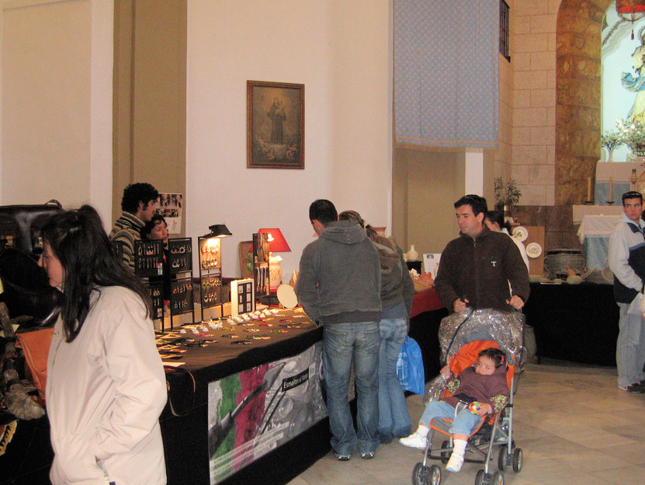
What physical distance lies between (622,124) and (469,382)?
12.0m

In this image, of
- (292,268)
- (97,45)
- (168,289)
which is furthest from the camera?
(292,268)

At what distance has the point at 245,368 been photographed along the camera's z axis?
3595mm

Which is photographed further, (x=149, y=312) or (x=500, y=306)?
(x=500, y=306)

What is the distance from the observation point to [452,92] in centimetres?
966

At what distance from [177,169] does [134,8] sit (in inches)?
61.4

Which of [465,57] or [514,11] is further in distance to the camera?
[514,11]

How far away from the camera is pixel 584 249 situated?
36.9ft

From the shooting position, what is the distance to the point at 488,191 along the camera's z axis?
38.3ft

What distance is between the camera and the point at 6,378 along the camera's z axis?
105 inches

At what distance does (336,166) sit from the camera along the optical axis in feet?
28.3

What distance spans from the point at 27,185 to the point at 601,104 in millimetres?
12009

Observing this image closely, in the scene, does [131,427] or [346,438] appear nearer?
[131,427]

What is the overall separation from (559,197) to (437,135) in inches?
198

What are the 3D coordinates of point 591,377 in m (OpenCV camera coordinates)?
(2.65, 1.33, 6.98)

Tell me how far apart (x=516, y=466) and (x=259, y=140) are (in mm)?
4788

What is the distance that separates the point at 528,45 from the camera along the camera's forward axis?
13.6 meters

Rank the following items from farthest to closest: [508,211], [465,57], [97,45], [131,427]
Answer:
1. [508,211]
2. [465,57]
3. [97,45]
4. [131,427]

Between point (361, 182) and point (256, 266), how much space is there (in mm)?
3974

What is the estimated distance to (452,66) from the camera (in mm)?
9636

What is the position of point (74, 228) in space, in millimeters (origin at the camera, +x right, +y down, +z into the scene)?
(-688, -40, 1933)

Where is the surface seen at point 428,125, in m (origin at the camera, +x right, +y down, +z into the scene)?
(1.43, -1.58, 9.49)

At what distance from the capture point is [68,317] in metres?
1.93
